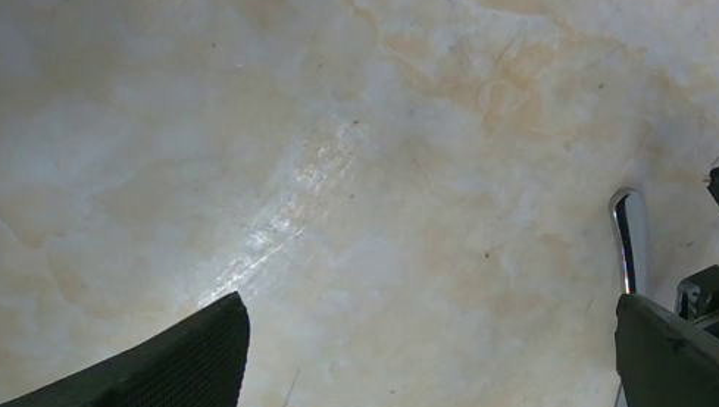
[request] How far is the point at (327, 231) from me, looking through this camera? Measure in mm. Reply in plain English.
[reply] The z-distance from the camera to the point at (327, 231) is 248 millimetres.
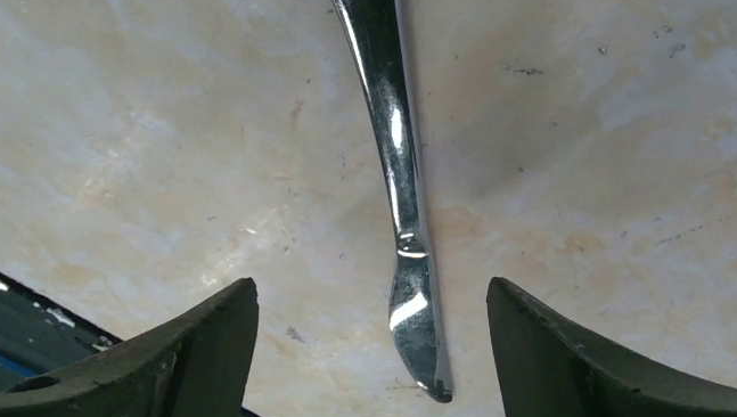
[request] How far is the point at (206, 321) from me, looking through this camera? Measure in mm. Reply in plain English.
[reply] The z-distance from the camera to the point at (206, 321) is 102 millimetres.
